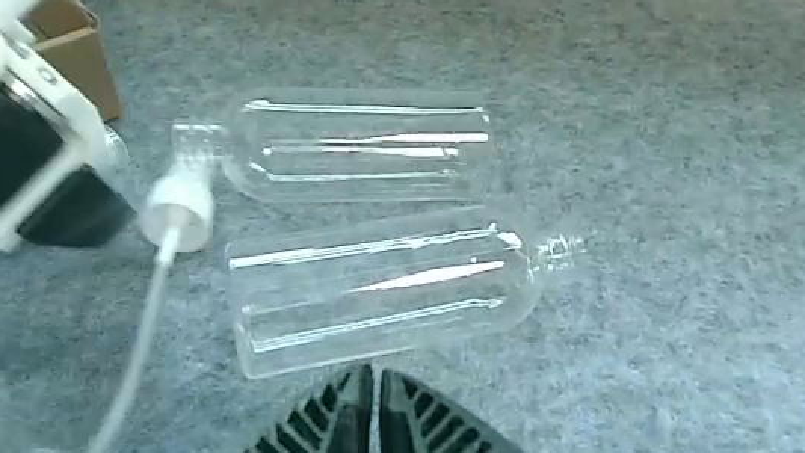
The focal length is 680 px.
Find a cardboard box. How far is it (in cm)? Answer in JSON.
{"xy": [65, 40], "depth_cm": 25.4}
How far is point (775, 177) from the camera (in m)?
0.28
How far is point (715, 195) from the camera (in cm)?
27.5
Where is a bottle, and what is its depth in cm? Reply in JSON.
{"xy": [397, 283], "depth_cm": 23.8}
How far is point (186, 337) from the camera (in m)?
0.22
